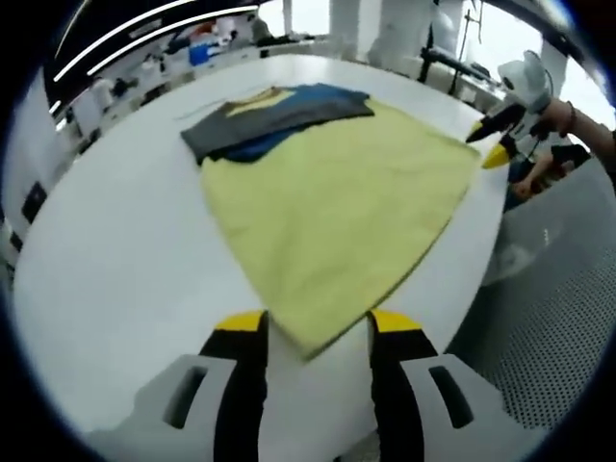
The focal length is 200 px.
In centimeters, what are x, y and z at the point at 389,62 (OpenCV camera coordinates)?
(124.6, -278.7, 246.2)

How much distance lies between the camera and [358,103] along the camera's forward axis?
0.32m

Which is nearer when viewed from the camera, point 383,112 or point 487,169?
point 487,169

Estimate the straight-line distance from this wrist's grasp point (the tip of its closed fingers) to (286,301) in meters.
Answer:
0.02

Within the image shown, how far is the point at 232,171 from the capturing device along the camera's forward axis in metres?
0.20

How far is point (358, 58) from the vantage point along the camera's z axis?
2.59 metres

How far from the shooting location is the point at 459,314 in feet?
0.38

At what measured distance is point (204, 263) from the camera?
0.471 ft

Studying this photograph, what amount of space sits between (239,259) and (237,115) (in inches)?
10.63

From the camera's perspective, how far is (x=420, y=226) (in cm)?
16.3

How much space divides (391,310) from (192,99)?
0.67 metres

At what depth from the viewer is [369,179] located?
0.20m

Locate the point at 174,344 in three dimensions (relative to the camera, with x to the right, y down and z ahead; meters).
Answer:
(-0.102, 0.085, 0.103)

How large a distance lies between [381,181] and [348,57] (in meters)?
3.48

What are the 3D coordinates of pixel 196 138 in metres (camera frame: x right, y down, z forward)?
(-0.185, -0.138, 0.259)

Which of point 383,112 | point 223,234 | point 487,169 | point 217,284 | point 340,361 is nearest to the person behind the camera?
point 340,361

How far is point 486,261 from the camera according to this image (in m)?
0.14

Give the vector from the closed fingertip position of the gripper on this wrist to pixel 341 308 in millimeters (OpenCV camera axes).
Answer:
(19, 3, 1)

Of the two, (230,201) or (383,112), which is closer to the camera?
(230,201)

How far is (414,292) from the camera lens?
130mm

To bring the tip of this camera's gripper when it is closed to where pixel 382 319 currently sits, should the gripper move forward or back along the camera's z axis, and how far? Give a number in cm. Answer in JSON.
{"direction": "back", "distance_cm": 3.0}

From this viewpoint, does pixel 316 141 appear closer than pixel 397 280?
No

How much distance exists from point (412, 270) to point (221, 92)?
0.58 metres

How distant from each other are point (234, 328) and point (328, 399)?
0.07 m

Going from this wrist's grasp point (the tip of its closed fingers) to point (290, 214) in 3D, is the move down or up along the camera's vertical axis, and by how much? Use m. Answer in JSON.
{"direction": "up", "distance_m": 0.061}

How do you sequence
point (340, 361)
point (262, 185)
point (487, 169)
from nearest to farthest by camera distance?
point (340, 361) → point (262, 185) → point (487, 169)

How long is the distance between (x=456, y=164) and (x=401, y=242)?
0.17m
